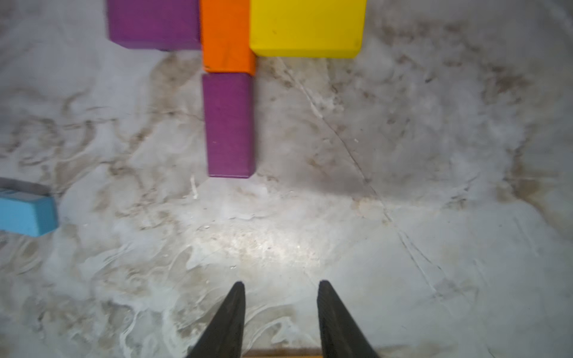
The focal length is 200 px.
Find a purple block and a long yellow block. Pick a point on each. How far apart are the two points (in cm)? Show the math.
Purple block: at (227, 88), depth: about 11.9 cm
Long yellow block: at (295, 27), depth: about 10.8 cm
Gap in the image plane: about 4.7 cm
Depth gap = 11.9 - 10.8 = 1.1 cm
Total distance = sqrt(gap in the image plane^2 + depth gap^2) = sqrt(4.7^2 + 1.1^2) = 4.8 cm
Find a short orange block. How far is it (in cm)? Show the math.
Position in the image: (227, 54)
Edges: (202, 39), (249, 36)
Apparent size = sqrt((249 - 202)^2 + (39 - 36)^2) = 47 px
Real size: about 2.8 cm
Distance = focal length * real size / apparent size = 200 * 2.8 / 47 = 11.9 cm
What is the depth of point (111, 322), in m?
0.194
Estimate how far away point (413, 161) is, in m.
0.127
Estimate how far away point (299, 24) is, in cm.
10.7
